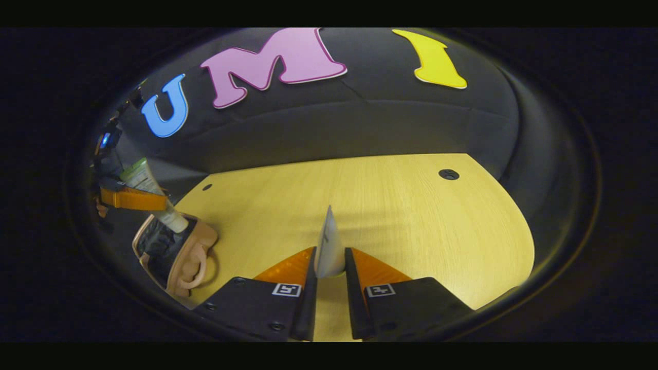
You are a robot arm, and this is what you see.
Out of point <229, 199> and point <340, 281>, which is closer in? Point <340, 281>, I think.
What's the camera's distance to point <365, 176> in millimetres? Roughly 391 millimeters.
Please tell me the depth of point <439, 223> as seen from the camera. In millimetres, please. Around 228 millimeters.
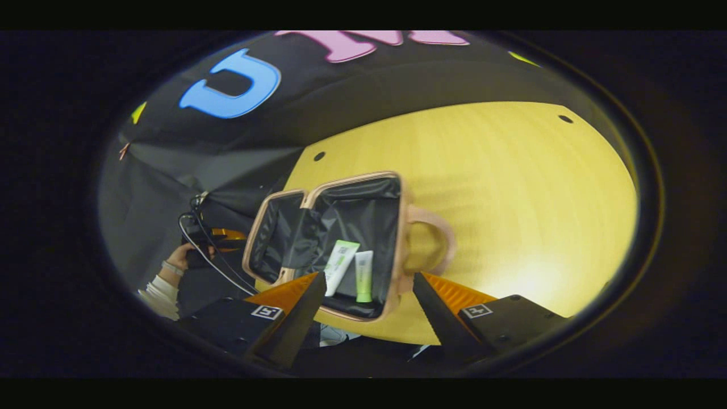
Out of point <427, 299> and the suitcase at <397, 239>, which is closer in? Point <427, 299>, I think.
What's the camera's distance to point <316, 151> in millimetres? Roughly 608 millimeters.
Please tell me the depth of point <462, 151> as seen from the camera. In millimetres, please. Around 308 millimeters.
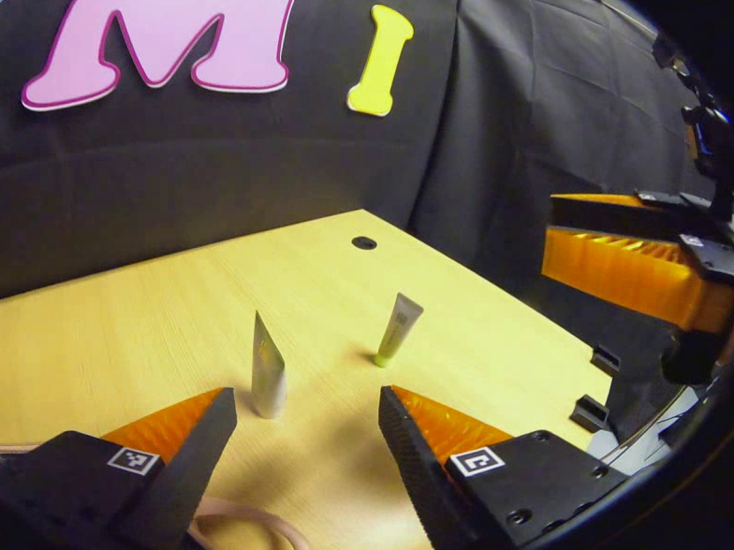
Out of the green cap at <384, 360> and the silver tube at <268, 369>, which is closer in? The silver tube, I think.
What's the camera's distance to the wooden table at <133, 335> in millimetres? Roughly 302 millimeters.
Please tell me the depth of point <568, 337> as seen from the camera. In millimetres, please. Around 537 millimeters.
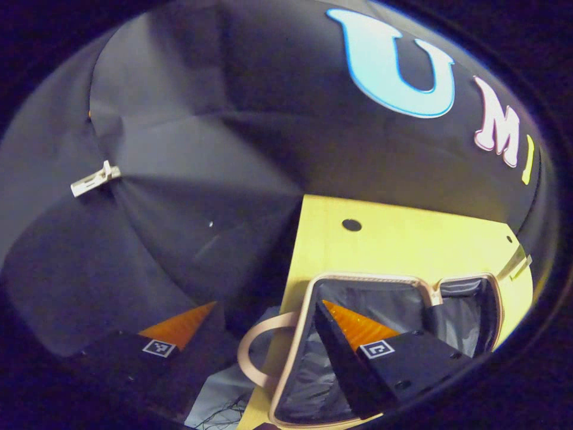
Out of point <324, 105> and point <423, 194>, which is closer in? Point <324, 105>, I think.
What's the camera's distance to the wooden bench at <415, 244> in millimetres? Roughly 398 millimeters.
Please tell me the depth of point <323, 265> as seen from the camera. In millimetres, please. Around 347 millimeters.
